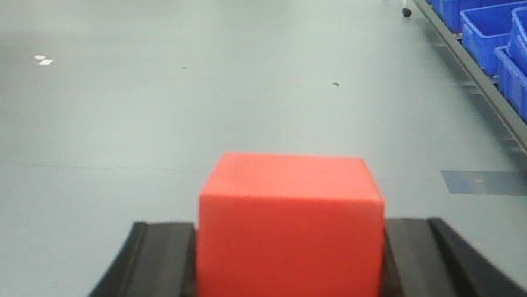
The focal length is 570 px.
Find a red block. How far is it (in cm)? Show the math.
Position in the image: (290, 233)
Edge pixels: (197, 258), (381, 265)
Size in the image = √((381 - 197)² + (265 - 258)²) = 184 px
Real size ≈ 3.4 cm
Depth = focal length × real size / size in the image = 570 × 3.4 / 184 = 10.5 cm
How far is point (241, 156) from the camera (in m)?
0.118
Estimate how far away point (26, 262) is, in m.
1.517
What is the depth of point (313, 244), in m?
0.104
